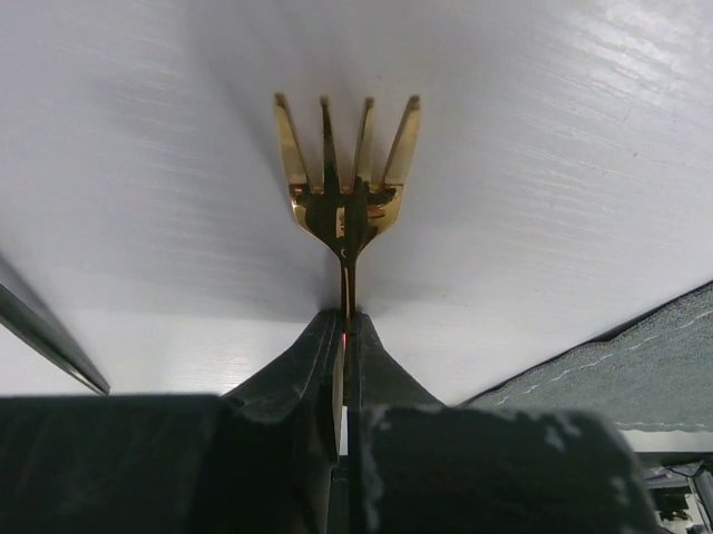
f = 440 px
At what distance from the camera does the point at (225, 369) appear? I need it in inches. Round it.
Somewhere near 7 inches.
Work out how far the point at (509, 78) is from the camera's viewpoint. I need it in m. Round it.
Around 0.07 metres.
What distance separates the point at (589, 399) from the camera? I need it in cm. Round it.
Its depth is about 27 centimetres.
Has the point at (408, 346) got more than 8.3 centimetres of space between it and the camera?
yes
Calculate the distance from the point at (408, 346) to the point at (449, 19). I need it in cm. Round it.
About 13 centimetres.
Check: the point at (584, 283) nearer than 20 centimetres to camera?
yes
